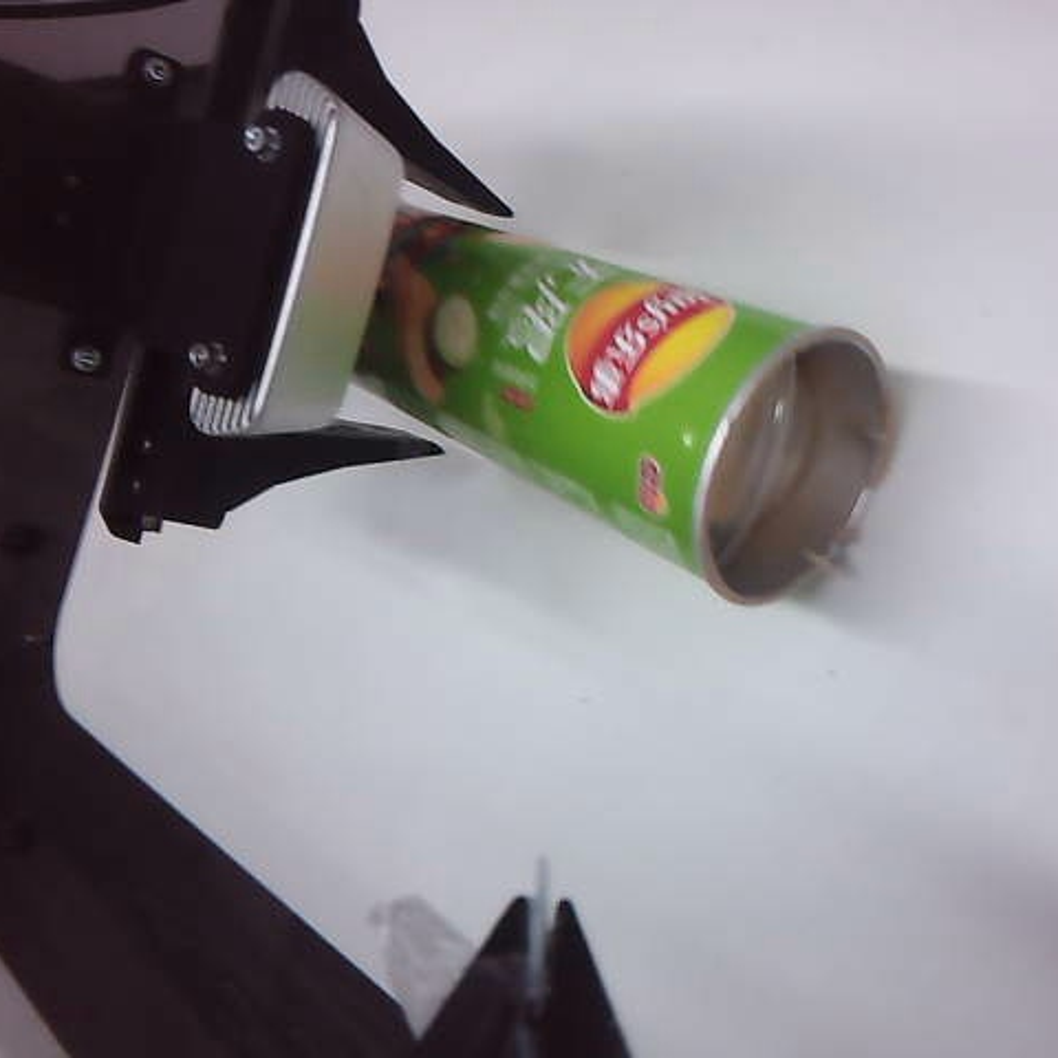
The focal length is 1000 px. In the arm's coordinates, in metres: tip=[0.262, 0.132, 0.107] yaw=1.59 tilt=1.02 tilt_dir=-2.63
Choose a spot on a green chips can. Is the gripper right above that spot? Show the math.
Green chips can: at (717, 428)
Where the gripper would land: (1056, 882)
Error right in the image ≈ -0.040 m
Error up in the image ≈ 0.092 m
Image right, in the arm's axes = (cos(yaw), sin(yaw)) = (cos(1.59), sin(1.59)) = (-0.019, 1.000)
Image up, in the arm's axes = (-sin(yaw), cos(yaw)) = (-1.000, -0.019)
Move = error right × image right + error up × image up = -0.040 × (-0.019, 1.000) + 0.092 × (-1.000, -0.019) = (-0.091, -0.042) m
New position = tip + move = (0.262, 0.132) + (-0.091, -0.042) = (0.171, 0.090) m
Distance to move = √((-0.091)² + (-0.042)²) = 0.100 m
Lined up (within 0.02 m)? 0.100 ≥ 0.02, so no
